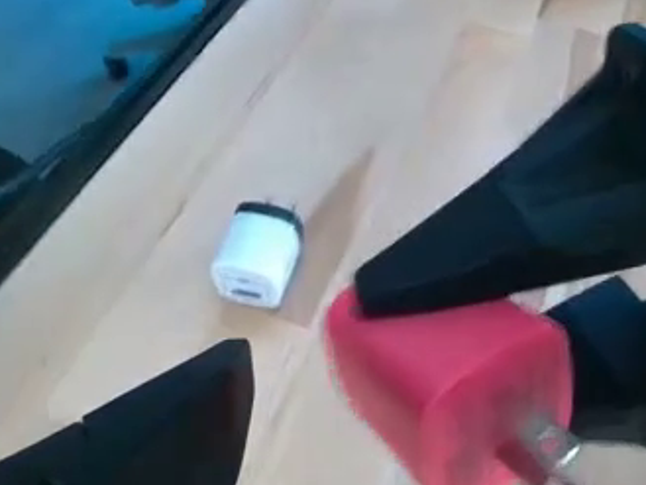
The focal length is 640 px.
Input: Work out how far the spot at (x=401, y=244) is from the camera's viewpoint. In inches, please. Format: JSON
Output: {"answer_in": 5.2}
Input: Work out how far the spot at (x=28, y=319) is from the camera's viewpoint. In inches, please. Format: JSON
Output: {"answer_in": 11.2}
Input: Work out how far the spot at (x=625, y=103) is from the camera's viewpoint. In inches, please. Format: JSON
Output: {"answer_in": 5.0}
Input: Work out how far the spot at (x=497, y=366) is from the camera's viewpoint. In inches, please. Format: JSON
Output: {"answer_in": 4.2}
